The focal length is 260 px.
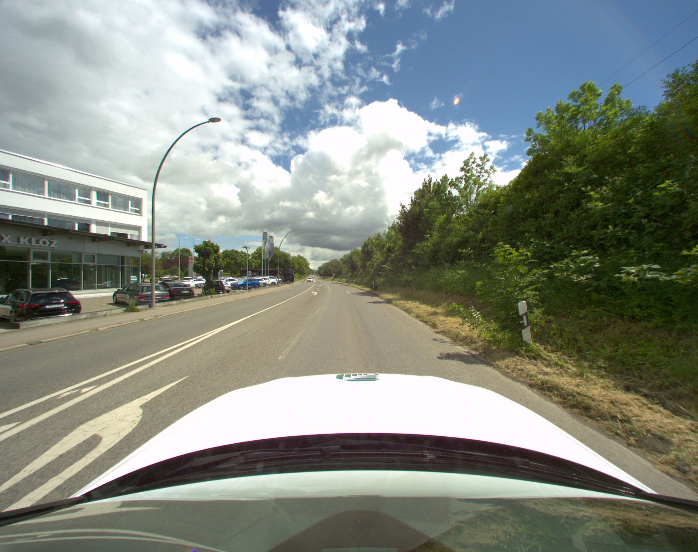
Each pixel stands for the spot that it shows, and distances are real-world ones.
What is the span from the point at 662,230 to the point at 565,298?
1.96 meters

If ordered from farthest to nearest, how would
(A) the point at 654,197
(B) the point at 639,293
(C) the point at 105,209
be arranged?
(C) the point at 105,209 > (A) the point at 654,197 > (B) the point at 639,293

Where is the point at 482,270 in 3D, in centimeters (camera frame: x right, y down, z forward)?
(471, -15, 956)

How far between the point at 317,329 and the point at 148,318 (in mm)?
7906

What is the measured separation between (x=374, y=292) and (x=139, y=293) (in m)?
16.0

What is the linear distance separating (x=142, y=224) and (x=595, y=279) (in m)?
35.9

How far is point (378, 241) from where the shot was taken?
52675mm

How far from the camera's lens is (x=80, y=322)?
9.37 metres

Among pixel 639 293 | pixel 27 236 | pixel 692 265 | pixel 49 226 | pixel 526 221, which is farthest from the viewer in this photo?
pixel 49 226

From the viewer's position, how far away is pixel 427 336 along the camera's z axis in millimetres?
6352

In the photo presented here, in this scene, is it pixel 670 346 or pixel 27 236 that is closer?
pixel 670 346

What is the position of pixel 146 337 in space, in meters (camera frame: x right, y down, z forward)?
(-5.65, 1.68, 7.12)

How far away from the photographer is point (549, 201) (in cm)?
816

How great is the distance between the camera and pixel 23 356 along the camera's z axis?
5.49 meters

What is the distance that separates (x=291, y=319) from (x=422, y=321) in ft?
15.1

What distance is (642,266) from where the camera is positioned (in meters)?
4.42

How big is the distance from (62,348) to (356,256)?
60101mm

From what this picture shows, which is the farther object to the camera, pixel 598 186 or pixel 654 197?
pixel 598 186

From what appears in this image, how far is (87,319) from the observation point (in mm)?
10063

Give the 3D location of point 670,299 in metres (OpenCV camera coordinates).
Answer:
(4.67, 0.36, 3.85)

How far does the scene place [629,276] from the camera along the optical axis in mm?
3964

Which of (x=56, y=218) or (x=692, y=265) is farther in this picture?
(x=56, y=218)

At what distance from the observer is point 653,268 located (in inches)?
155
